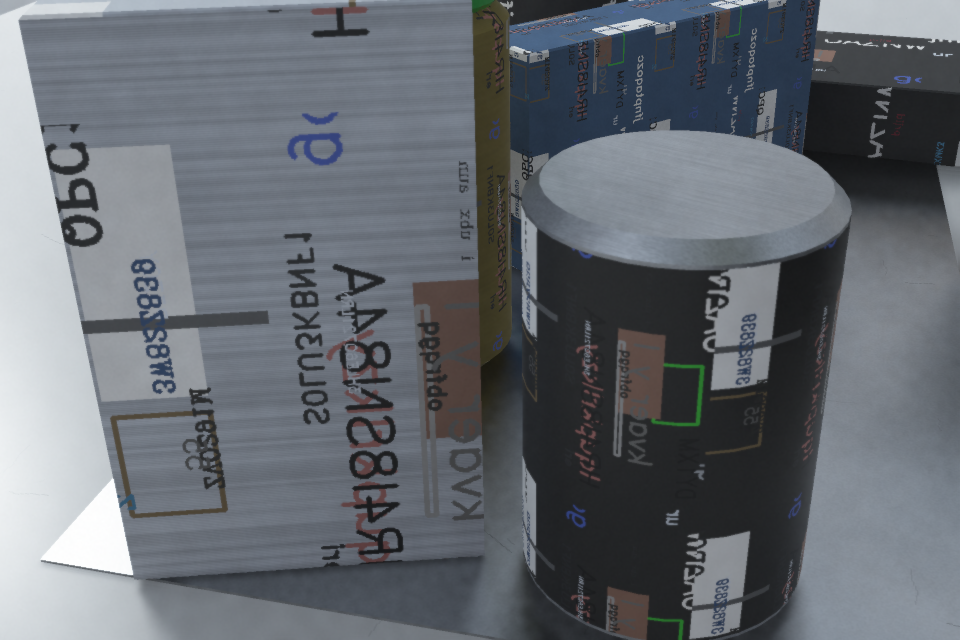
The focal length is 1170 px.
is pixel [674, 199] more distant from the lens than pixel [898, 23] No
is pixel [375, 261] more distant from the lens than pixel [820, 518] No
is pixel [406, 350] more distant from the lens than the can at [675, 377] Yes
